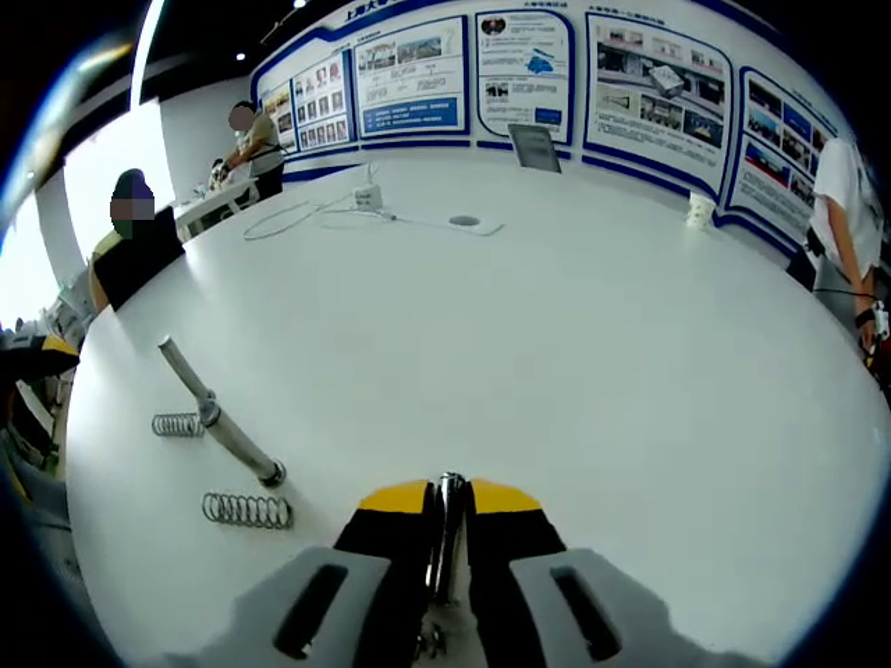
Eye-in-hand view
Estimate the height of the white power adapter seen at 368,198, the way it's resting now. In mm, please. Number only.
40
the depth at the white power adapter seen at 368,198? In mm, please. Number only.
392
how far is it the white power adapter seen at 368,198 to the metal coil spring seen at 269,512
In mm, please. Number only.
420
